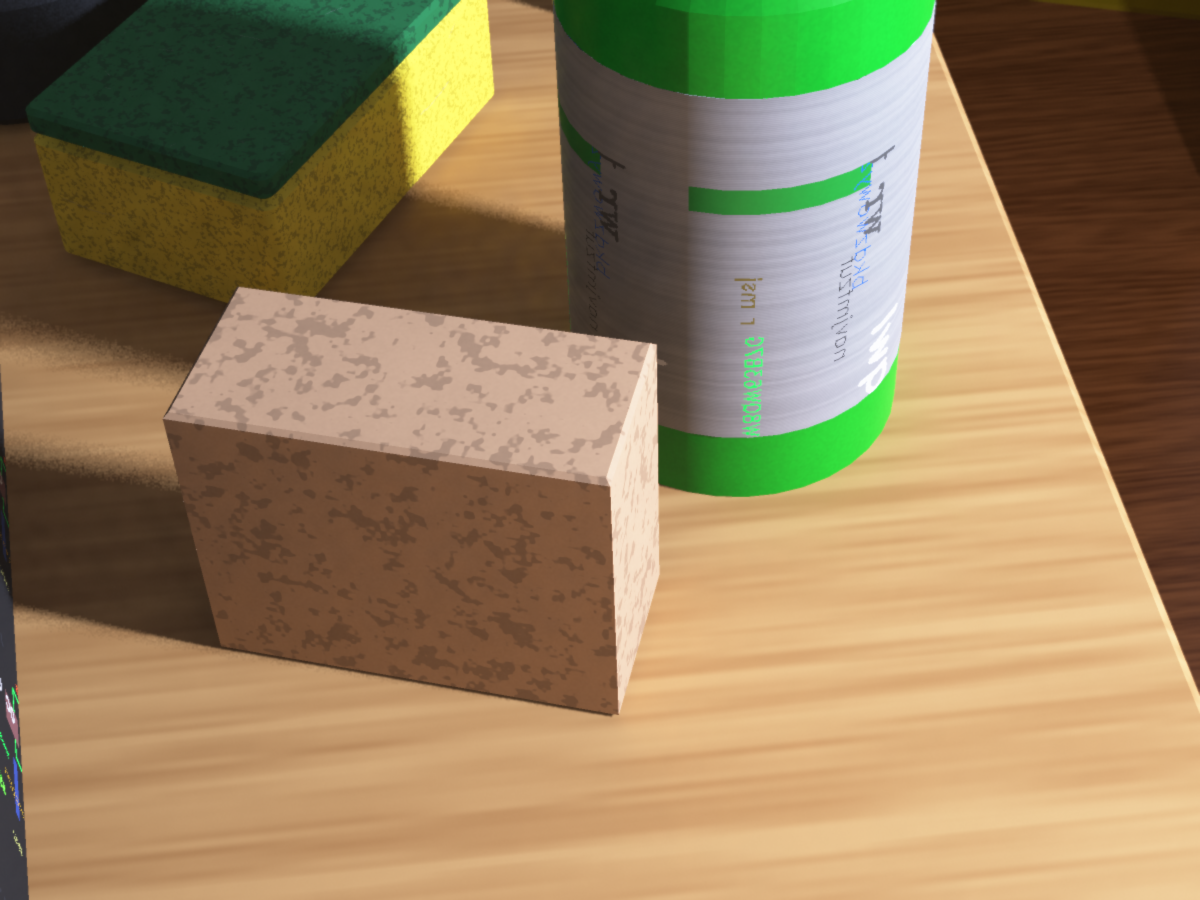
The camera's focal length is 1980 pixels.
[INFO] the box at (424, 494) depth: 11.5 inches
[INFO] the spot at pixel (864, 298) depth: 13.0 inches
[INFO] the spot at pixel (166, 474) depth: 14.3 inches
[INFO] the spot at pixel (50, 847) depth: 12.0 inches
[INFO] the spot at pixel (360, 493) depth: 11.7 inches
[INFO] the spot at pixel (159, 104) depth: 15.0 inches
